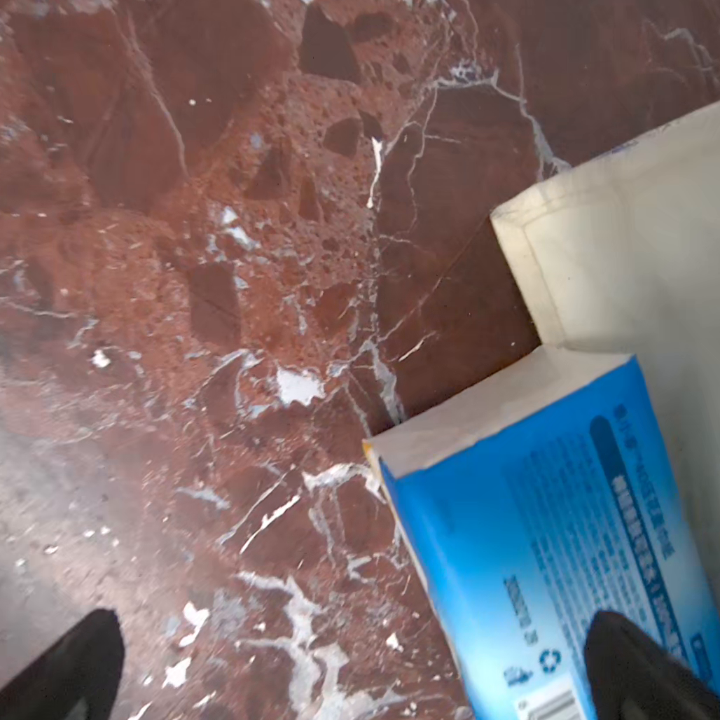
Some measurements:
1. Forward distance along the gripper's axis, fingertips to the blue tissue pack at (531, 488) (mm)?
about 52 millimeters
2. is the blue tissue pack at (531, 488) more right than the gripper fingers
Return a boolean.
true
